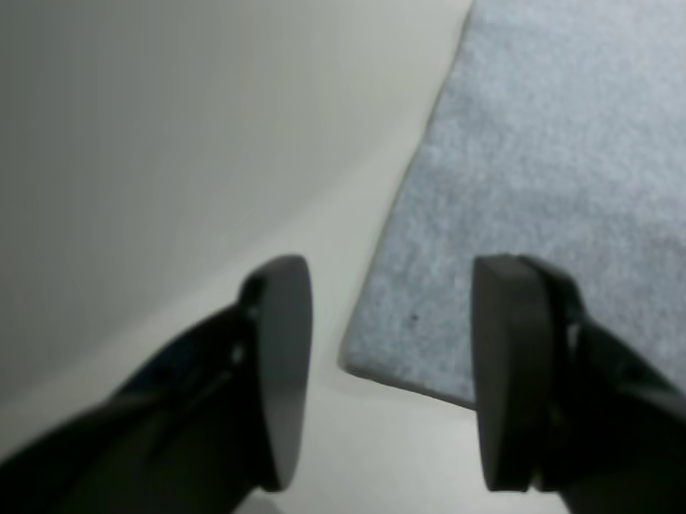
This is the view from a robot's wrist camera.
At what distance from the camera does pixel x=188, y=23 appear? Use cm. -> 31.6 centimetres.
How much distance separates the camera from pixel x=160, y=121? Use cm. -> 27.6 centimetres.
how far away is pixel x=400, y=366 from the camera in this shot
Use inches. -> 8.3 inches.
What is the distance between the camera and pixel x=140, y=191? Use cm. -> 25.4 centimetres.
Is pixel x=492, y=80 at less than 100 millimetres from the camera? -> No.
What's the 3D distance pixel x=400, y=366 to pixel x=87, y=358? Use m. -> 0.117 metres.
